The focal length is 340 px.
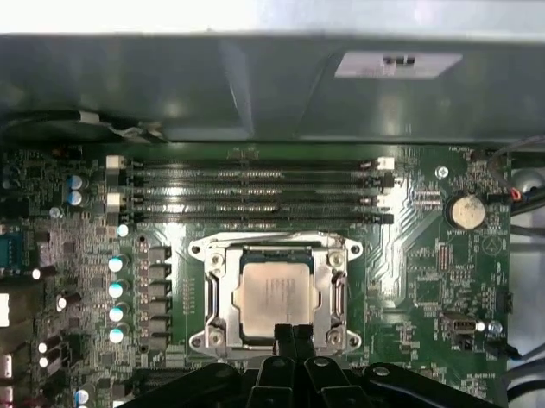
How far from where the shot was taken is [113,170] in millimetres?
182

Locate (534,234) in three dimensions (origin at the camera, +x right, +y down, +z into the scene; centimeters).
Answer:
(17.1, 2.0, 22.3)

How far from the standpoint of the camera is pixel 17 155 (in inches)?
7.75

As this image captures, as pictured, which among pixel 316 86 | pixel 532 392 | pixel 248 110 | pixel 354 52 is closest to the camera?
pixel 354 52

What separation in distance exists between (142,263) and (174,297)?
0.089 feet

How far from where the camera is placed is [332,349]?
7.82 inches

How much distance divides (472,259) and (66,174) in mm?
246

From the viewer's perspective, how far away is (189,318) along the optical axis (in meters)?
0.201

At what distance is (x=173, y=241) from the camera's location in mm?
200

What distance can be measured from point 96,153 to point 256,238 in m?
0.106

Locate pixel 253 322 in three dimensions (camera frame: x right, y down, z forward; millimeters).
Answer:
(-11, 68, 195)

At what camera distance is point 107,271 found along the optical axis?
199 millimetres

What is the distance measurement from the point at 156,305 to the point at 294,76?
0.152 metres

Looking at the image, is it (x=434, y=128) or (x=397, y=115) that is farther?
(x=434, y=128)

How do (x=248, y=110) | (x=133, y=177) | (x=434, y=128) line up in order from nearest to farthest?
(x=248, y=110)
(x=434, y=128)
(x=133, y=177)

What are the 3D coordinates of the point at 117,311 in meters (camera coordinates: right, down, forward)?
(-0.088, 0.061, 0.191)

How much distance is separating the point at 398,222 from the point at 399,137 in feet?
0.165

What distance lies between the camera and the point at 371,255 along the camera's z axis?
0.204 m

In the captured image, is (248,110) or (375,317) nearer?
(248,110)

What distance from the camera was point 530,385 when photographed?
0.213 metres

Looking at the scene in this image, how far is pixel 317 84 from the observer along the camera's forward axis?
108 millimetres

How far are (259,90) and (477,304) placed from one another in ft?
0.614

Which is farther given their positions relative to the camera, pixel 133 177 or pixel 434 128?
pixel 133 177
